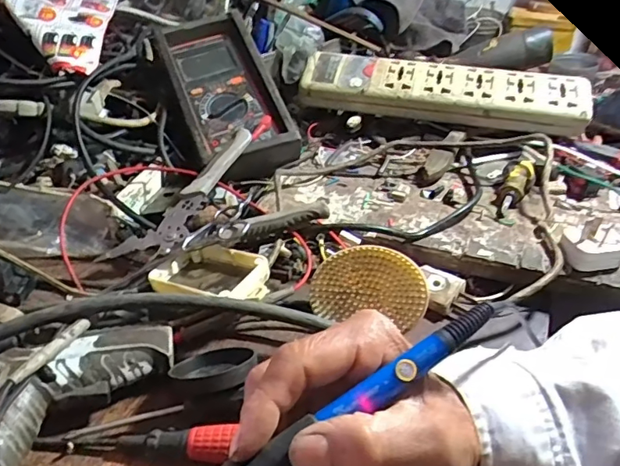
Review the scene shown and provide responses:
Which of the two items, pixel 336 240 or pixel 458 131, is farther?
pixel 458 131

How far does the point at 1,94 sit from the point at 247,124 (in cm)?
26.5

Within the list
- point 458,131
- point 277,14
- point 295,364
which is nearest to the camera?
point 295,364

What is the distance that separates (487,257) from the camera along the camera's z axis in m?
0.474

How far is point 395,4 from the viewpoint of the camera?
0.826 m

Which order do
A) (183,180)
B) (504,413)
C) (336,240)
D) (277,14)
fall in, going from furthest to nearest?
(277,14) → (183,180) → (336,240) → (504,413)

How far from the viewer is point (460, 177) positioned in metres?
0.596

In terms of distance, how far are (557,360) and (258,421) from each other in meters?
0.187

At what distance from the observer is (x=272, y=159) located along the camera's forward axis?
581 millimetres

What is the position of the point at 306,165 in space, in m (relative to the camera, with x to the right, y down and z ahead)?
(-0.004, -0.078, 0.611)

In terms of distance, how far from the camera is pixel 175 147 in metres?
0.581

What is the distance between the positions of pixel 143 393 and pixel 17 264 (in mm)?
167

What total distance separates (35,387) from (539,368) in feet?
0.996

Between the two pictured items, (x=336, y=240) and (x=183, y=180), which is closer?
(x=336, y=240)

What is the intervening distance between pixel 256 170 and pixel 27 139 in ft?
0.811

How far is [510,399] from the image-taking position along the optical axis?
0.900 feet

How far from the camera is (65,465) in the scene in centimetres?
32.8

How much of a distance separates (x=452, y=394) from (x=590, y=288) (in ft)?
0.819

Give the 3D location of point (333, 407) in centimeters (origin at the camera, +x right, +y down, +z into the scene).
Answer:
(1.0, 7.6, 22.9)

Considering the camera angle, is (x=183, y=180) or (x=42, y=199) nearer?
(x=42, y=199)

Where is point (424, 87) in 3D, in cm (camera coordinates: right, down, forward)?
(13.8, -17.4, 63.6)

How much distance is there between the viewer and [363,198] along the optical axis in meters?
0.550

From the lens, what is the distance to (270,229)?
1.544 feet
